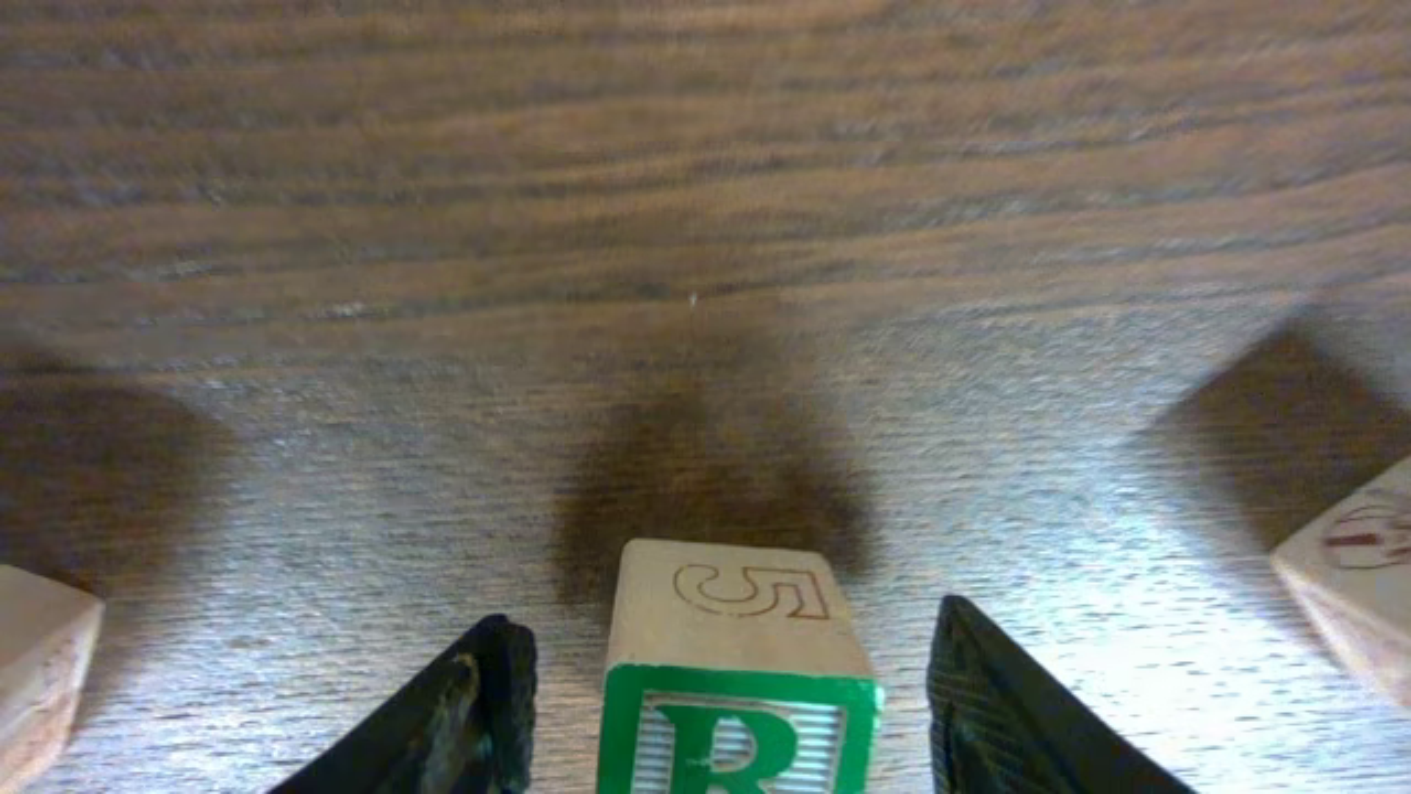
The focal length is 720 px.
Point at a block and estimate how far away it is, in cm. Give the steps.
Location: (741, 709)
Edges: (606, 665), (876, 685)
Span in pixels = sqrt((876 - 606)^2 + (685 - 665)^2) = 271 px
Real span: about 3.0 cm
Distance = focal length * real span / span in pixels = 720 * 3.0 / 271 = 8.0 cm
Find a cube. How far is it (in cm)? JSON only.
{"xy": [1345, 561], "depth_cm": 10.3}
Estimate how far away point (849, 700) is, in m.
0.080
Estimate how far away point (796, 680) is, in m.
0.079
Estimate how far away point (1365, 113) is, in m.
0.099
